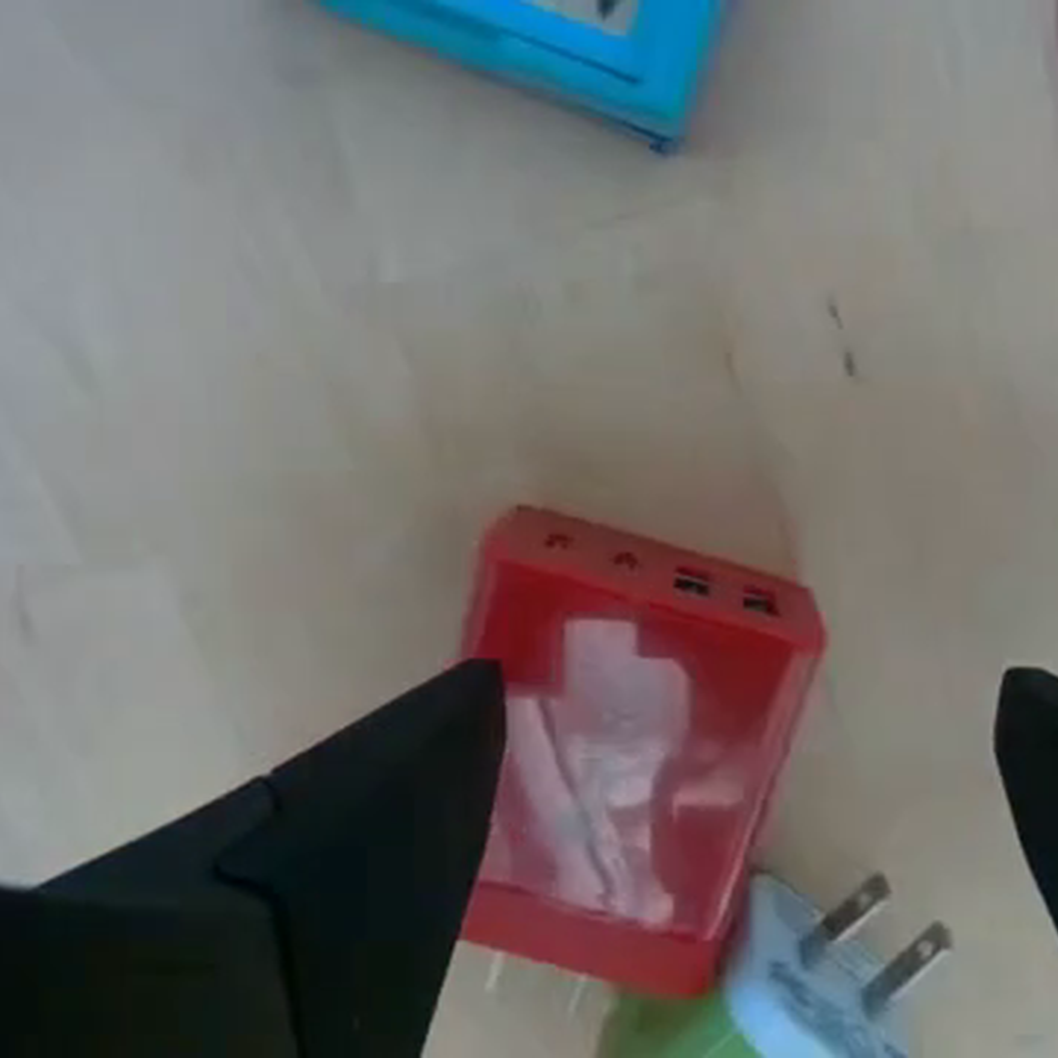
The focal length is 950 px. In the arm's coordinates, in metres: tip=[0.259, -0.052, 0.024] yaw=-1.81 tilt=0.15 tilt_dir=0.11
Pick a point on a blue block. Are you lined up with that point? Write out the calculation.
Blue block: pixel (627, 74)
Where the gripper would land: (743, 675)
Error right in the picture ~ -0.013 m
Error up in the picture ~ 0.068 m
Picture right, in the arm's axes = (cos(yaw), sin(yaw)) = (cos(-1.81), sin(-1.81)) = (-0.237, -0.972)
Picture up, in the arm's axes = (-sin(yaw), cos(yaw)) = (0.972, -0.237)
Move = error right * picture right + error up * picture up = -0.013 * (-0.237, -0.972) + 0.068 * (0.972, -0.237) = (0.069, -0.003) m
Target = tip + move = (0.259, -0.052) + (0.069, -0.003) = (0.328, -0.055) m
Distance to move = sqrt(0.069**2 + (-0.003)**2) = 0.069 m
Lined up (within 0.02 m)? 0.069 >= 0.02, so no
